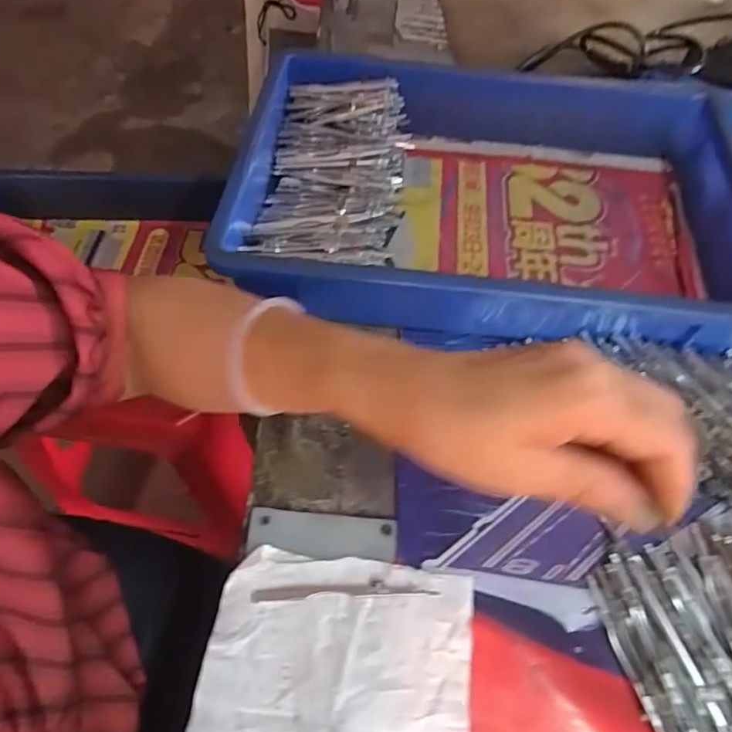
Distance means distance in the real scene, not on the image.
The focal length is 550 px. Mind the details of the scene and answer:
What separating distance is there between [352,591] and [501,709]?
0.10 m

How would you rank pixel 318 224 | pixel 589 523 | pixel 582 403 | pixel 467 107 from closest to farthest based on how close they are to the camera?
pixel 582 403 < pixel 589 523 < pixel 318 224 < pixel 467 107

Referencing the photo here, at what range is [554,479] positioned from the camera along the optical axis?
22.7cm

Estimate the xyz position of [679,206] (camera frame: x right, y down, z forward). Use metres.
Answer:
(0.313, -0.160, 0.549)

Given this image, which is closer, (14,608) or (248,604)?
(14,608)

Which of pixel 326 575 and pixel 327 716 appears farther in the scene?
pixel 326 575

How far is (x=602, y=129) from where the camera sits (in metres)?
0.56

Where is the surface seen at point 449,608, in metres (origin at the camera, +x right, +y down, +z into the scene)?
(0.051, 0.148, 0.342)

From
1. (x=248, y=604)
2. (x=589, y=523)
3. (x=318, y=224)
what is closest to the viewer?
(x=248, y=604)

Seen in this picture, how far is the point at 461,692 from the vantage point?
1.049 feet

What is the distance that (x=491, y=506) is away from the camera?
1.253ft

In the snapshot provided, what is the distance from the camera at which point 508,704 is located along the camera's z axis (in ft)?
1.04

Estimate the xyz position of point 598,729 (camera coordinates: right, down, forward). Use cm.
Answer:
(12.9, 20.2, 31.4)

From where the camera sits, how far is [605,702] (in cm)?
32.2

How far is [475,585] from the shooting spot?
1.154 ft

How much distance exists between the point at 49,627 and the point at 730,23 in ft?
3.11

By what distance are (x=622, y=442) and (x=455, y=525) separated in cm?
18.2

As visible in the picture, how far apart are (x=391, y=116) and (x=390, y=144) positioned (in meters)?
0.05

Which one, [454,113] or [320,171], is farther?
[454,113]

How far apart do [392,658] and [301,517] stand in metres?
0.10

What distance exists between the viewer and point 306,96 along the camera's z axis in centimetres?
54.1

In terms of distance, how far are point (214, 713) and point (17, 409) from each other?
19.0cm

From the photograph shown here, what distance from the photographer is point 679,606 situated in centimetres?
33.0
